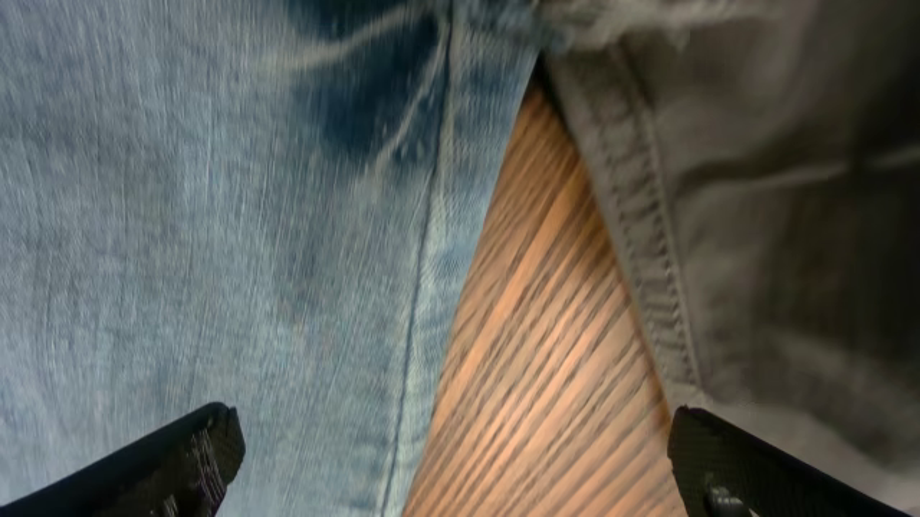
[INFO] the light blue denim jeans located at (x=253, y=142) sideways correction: left 0.04 m
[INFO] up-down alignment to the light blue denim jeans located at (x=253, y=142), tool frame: up 0.05 m
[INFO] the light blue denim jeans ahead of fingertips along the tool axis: 0.02 m
